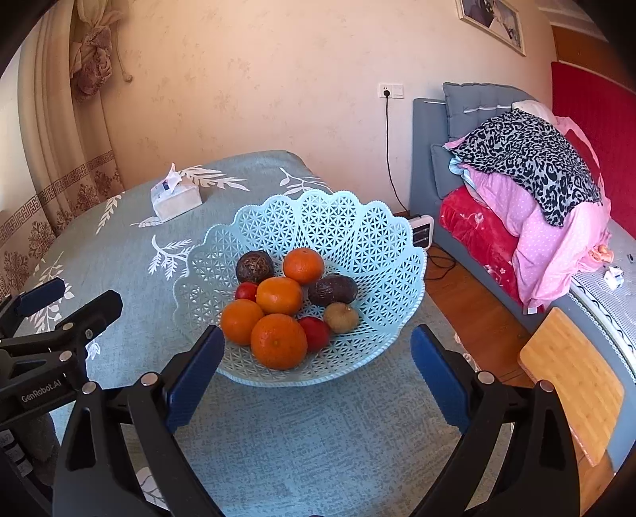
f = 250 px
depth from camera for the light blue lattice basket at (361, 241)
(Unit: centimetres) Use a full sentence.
The light blue lattice basket at (361, 241) has a depth from the camera of 25.3 centimetres.

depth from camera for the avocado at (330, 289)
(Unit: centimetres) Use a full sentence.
The avocado at (330, 289) has a depth from the camera of 19.4 centimetres.

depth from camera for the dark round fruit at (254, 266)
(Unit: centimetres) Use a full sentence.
The dark round fruit at (254, 266) has a depth from the camera of 23.9 centimetres.

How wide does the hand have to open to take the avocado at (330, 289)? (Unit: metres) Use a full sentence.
The span of the avocado at (330, 289) from edge to edge is 0.022 metres.

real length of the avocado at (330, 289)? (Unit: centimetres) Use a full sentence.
Taking its longest dimension, the avocado at (330, 289) measures about 4.1 centimetres.

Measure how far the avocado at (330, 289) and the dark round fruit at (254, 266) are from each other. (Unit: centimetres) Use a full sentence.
Measured point to point, the avocado at (330, 289) and the dark round fruit at (254, 266) are 8.6 centimetres apart.

